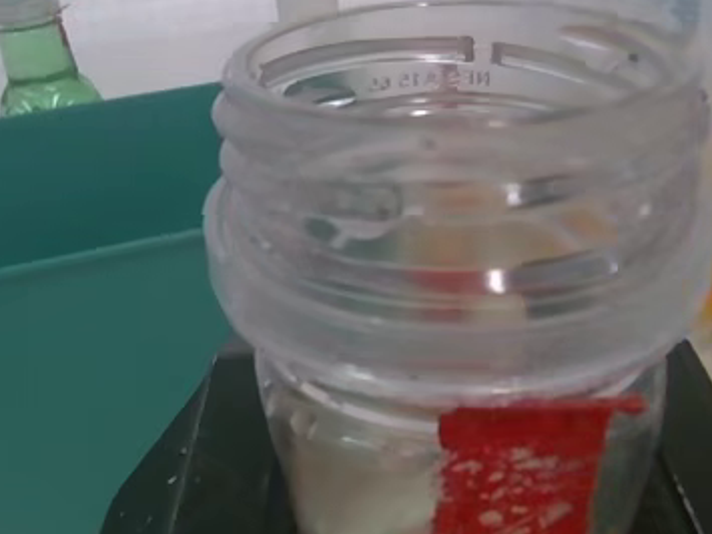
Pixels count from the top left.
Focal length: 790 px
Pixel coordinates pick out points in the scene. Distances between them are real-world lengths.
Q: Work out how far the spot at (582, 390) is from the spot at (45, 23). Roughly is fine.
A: Approximately 48 cm.
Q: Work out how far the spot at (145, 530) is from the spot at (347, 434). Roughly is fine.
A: Approximately 2 cm.
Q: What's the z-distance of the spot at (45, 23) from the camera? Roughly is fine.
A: Approximately 47 cm.
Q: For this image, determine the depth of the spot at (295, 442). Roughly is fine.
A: Approximately 6 cm.
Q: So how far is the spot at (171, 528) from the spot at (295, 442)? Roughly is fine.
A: Approximately 1 cm.
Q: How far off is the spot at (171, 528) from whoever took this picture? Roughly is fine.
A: Approximately 6 cm.
